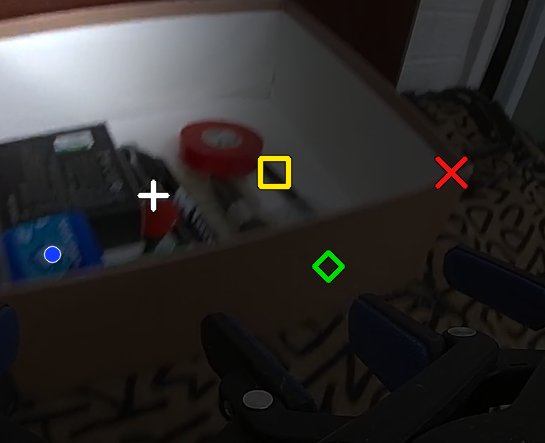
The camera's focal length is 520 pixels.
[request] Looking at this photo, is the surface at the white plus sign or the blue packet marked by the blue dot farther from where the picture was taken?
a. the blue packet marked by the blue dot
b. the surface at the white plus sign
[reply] b.
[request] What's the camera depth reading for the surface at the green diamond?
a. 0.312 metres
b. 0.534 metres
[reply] a.
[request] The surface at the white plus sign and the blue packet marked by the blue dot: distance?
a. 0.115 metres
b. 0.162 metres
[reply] a.
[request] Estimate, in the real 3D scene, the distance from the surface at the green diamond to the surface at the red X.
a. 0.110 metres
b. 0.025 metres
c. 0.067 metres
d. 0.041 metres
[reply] a.
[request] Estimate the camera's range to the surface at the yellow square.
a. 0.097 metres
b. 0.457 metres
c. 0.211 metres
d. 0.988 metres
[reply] b.
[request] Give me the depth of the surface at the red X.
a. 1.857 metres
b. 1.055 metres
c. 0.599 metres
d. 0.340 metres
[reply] d.
